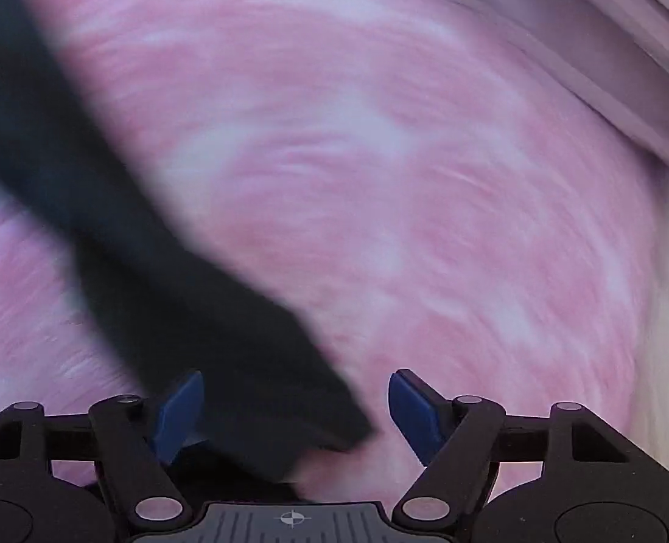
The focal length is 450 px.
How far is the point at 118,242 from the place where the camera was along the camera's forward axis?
0.24m

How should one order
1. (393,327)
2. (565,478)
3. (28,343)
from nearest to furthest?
(565,478) → (28,343) → (393,327)

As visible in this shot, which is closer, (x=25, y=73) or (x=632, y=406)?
(x=25, y=73)

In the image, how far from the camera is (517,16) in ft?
1.29

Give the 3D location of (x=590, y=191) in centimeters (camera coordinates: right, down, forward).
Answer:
(28.1, -8.5, 43.2)

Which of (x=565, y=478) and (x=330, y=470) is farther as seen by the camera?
(x=330, y=470)

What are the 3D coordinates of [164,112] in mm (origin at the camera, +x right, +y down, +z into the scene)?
(-114, -109, 280)

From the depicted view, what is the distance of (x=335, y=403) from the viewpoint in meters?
0.28

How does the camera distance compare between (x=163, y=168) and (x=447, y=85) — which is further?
(x=447, y=85)

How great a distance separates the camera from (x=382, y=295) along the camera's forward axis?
0.31 m

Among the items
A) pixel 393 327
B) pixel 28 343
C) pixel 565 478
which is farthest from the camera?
pixel 393 327

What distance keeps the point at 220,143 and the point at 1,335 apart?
0.619ft

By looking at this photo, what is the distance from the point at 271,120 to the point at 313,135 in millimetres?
33

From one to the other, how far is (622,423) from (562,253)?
18.7 centimetres

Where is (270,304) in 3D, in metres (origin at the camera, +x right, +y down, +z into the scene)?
(-0.039, 0.020, 0.279)

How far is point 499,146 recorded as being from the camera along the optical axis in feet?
1.28

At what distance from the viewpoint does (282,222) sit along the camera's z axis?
0.971ft

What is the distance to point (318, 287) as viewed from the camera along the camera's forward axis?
29.5 centimetres

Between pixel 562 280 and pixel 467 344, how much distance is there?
13.2 cm

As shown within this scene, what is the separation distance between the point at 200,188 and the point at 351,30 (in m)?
0.21

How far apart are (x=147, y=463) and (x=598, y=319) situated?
1.434 ft

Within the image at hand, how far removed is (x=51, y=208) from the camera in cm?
22.9

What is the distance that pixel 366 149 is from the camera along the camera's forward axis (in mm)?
335
